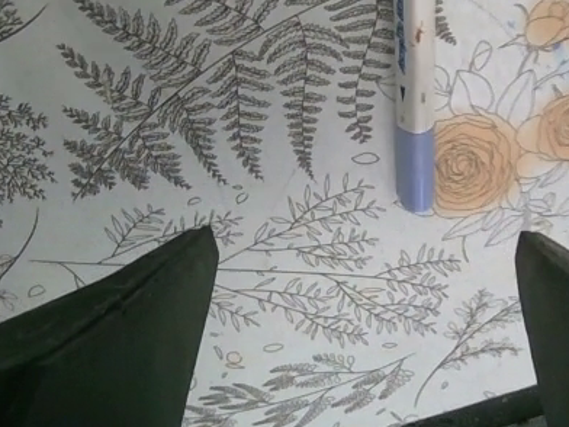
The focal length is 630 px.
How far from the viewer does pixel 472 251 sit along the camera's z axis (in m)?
0.235

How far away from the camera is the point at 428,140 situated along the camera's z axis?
0.204m

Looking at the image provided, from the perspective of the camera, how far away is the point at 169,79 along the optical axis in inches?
8.17

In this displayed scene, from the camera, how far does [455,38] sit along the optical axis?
0.644ft

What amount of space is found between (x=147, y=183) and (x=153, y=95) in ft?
0.107

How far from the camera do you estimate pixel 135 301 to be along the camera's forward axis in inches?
4.13

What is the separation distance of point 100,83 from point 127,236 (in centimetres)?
5.7

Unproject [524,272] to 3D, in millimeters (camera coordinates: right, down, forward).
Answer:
(55, 14, 137)

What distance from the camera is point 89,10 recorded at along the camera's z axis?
198mm

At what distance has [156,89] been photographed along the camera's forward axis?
21.0cm

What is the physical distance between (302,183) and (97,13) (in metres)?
0.086

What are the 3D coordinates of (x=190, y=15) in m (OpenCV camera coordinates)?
(-0.029, -0.062, 0.197)

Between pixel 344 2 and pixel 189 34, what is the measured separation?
0.165 ft

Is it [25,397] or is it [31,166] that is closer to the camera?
[25,397]

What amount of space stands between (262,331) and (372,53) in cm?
12.0

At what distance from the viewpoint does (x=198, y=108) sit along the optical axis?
0.212 meters

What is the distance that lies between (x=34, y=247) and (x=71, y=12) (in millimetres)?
88

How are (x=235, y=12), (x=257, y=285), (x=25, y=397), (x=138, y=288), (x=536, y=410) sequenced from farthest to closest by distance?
(x=536, y=410)
(x=257, y=285)
(x=235, y=12)
(x=138, y=288)
(x=25, y=397)

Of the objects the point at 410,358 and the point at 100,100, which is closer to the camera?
the point at 100,100

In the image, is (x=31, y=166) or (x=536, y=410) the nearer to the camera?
(x=31, y=166)

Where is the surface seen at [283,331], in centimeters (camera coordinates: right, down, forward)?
(0.1, 4.7, 25.6)

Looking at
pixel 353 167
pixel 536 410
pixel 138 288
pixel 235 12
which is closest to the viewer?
pixel 138 288

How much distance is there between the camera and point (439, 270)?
0.786 feet
